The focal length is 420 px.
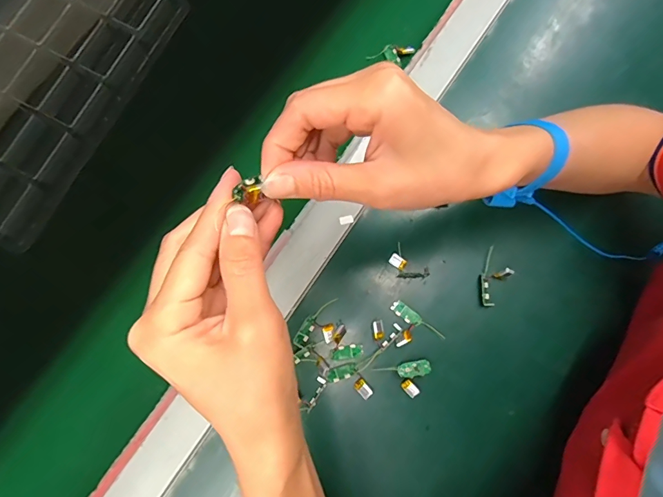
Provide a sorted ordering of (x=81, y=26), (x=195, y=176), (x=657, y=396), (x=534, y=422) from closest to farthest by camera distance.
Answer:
(x=657, y=396) → (x=534, y=422) → (x=81, y=26) → (x=195, y=176)

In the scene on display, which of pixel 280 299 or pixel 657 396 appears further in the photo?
pixel 280 299

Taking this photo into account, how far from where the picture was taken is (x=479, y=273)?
1.227ft

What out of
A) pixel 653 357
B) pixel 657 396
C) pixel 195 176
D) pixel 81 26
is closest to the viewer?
pixel 657 396

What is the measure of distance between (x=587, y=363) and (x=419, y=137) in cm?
29.3

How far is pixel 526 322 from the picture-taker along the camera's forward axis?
0.369 metres

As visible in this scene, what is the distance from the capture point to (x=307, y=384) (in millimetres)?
364

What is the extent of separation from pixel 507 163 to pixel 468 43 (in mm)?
251

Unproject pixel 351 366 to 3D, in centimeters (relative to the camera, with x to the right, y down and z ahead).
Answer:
(1.8, 10.1, 36.6)

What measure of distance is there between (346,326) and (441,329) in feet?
0.274

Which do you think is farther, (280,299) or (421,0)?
(421,0)

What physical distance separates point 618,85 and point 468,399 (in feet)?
1.144

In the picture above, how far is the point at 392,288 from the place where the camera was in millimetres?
377

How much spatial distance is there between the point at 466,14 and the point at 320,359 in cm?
37.5

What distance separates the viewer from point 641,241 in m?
0.372

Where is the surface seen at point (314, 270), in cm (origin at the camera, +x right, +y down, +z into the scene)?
(-1.5, 1.9, 38.2)

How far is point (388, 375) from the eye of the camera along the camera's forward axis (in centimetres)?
36.2

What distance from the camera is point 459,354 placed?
364 mm

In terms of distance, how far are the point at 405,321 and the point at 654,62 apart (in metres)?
0.377

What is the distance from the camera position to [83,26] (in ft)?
1.337

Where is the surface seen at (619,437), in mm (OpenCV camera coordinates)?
(160, 105, 231)

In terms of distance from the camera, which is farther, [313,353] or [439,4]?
[439,4]

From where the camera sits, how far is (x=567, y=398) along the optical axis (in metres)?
0.358
